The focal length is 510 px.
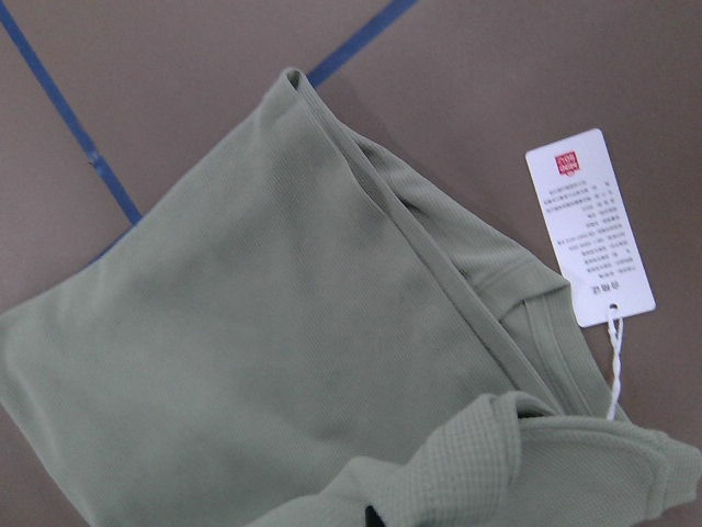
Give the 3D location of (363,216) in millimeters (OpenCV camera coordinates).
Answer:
(7, -27, 298)

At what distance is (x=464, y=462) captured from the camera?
0.146 m

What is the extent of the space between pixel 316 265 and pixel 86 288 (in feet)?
0.553

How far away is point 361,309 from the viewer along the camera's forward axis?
0.304 meters

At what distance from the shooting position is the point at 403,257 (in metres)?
0.294

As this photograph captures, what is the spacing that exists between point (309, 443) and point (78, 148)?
0.254m

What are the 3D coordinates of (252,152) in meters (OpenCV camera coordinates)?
(-0.062, -0.068, 0.316)

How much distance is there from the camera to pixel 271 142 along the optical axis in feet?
1.022

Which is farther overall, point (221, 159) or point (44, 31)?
point (44, 31)

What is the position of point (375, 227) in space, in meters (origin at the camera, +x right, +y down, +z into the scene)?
(0.014, -0.020, 0.297)

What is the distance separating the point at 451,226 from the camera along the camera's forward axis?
0.949ft

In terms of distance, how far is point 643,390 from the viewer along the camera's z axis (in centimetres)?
27.1

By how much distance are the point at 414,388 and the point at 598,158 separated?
163 millimetres

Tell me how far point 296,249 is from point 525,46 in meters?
0.174

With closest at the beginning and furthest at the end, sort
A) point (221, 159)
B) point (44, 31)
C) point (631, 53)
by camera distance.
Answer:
point (631, 53) < point (221, 159) < point (44, 31)

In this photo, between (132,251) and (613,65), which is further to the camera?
(132,251)

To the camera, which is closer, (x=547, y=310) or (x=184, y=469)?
(x=547, y=310)

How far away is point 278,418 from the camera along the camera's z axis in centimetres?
32.1

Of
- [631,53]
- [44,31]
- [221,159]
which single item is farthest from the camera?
[44,31]

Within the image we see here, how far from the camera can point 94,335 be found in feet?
1.163

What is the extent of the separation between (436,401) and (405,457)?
1.58 inches

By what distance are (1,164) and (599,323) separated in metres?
0.411

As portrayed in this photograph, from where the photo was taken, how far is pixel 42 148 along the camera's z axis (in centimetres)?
35.7
